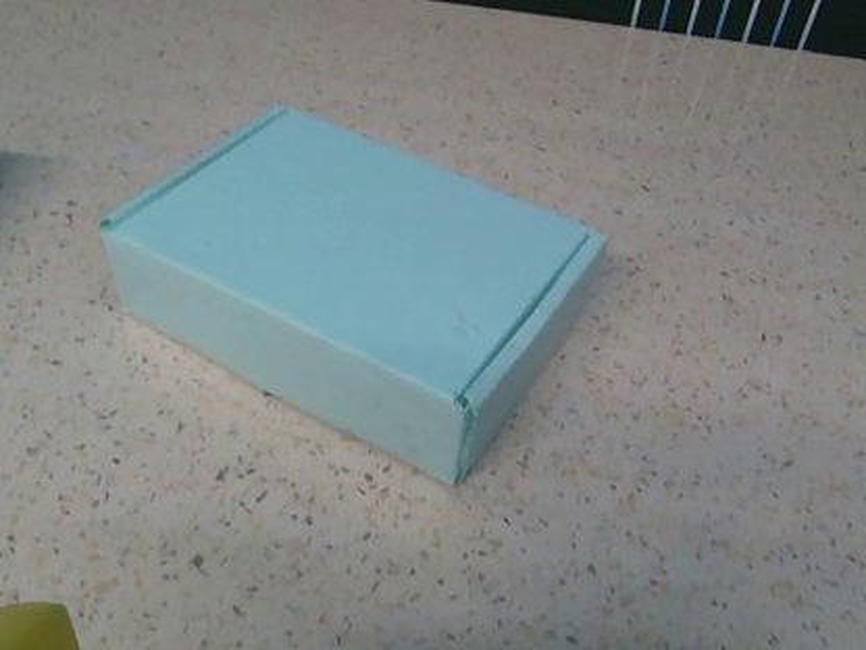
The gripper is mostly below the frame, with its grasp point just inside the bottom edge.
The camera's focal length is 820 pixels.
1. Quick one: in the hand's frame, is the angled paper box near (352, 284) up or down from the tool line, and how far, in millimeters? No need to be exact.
down 31 mm
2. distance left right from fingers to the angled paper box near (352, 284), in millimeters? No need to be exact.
left 41 mm
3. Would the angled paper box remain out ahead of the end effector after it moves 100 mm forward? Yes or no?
yes
